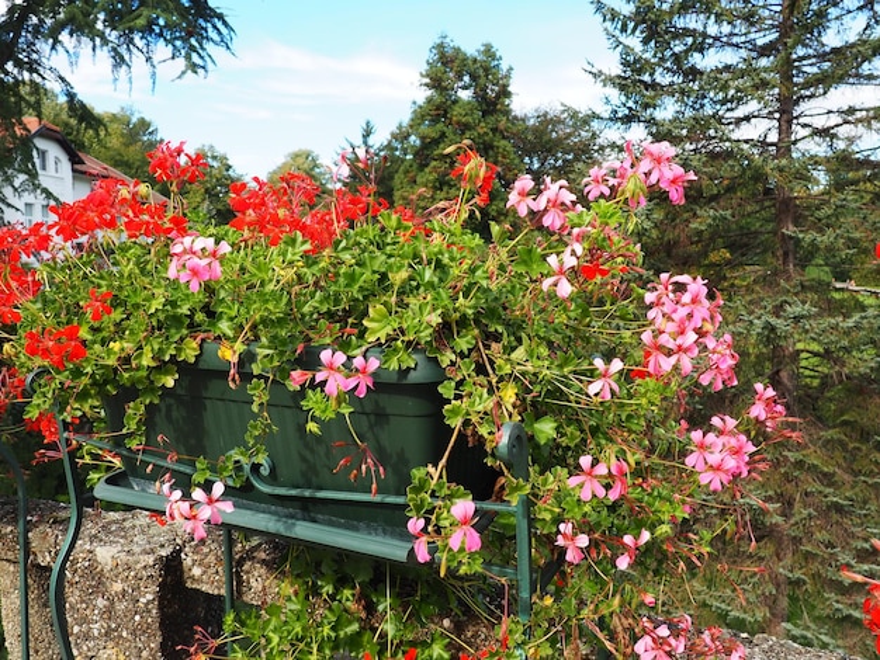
Work out how far the flower planter support bracket at (342, 528) is from the camera's viewpoint.
1. 2.2 ft 2. 4.6 ft
2.
How far away from the viewer does the spot at pixel (294, 260) sit?
1. 3.3 ft 2. 4.6 ft
2.
What's the depth to the dark green planter box at (298, 451)?
1. 4.6 ft 2. 2.4 ft
1.
Distance of the blooming pink flower at (196, 260) from the lens?
1. 10.7 ft 2. 3.0 ft 3. 7.0 ft 4. 4.5 ft
4.
At what distance from the camera does the spot at pixel (555, 318) appear?
1. 3.2 ft 2. 4.7 ft 3. 6.8 ft 4. 10.0 ft
2.
Could you estimate how far the spot at pixel (93, 249) is from the camera?
1. 1.4 ft 2. 5.6 ft 3. 2.2 ft 4. 3.5 ft
2.
Is the camera more than 6 ft away from the spot at pixel (510, 304)?
1. No 2. Yes
1.
